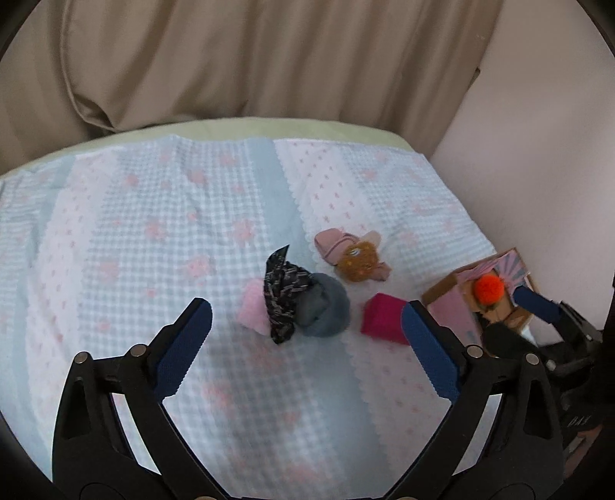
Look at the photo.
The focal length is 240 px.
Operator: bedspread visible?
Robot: yep
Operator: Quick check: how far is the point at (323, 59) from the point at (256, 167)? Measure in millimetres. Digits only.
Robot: 390
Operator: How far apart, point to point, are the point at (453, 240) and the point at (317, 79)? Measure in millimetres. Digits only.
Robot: 622
